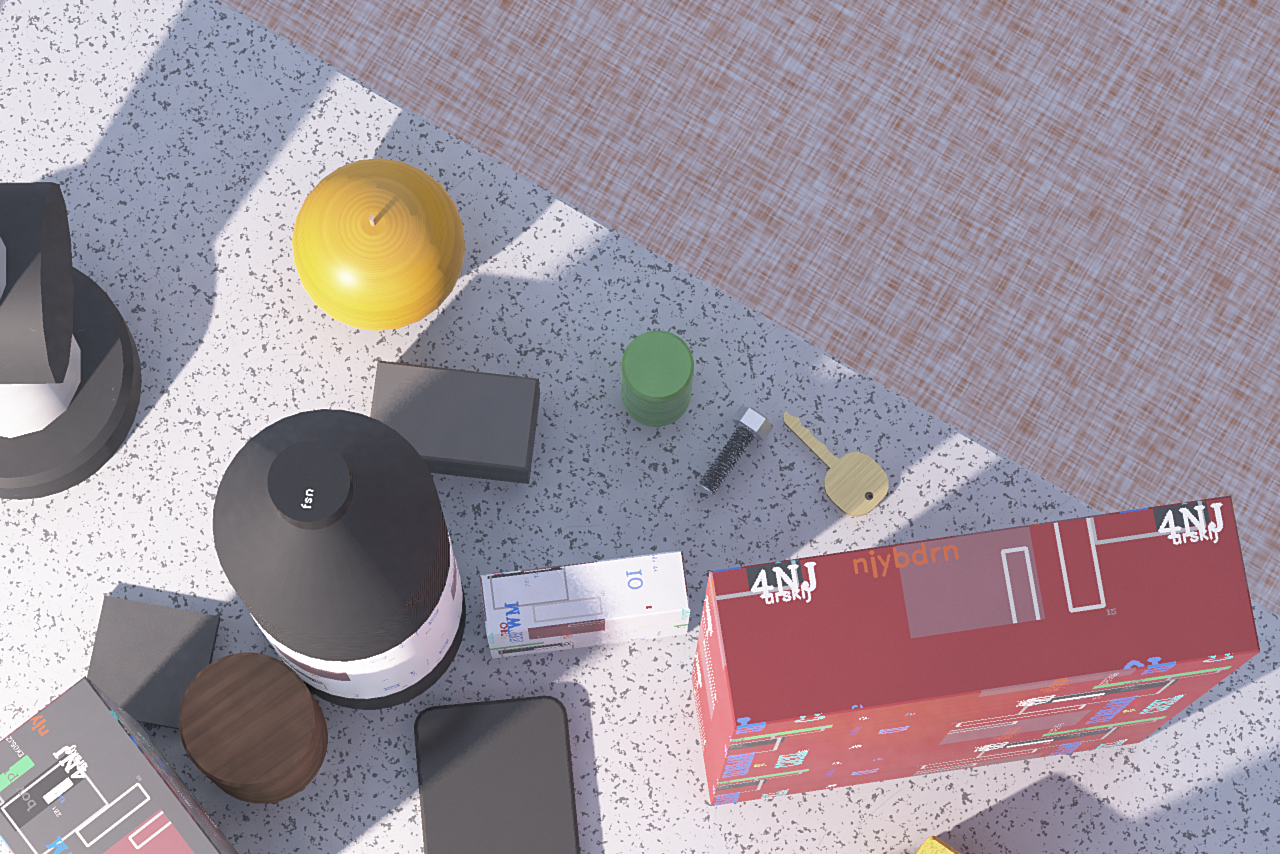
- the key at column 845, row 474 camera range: 5.0 feet
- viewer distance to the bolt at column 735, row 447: 5.0 feet
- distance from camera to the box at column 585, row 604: 4.8 feet
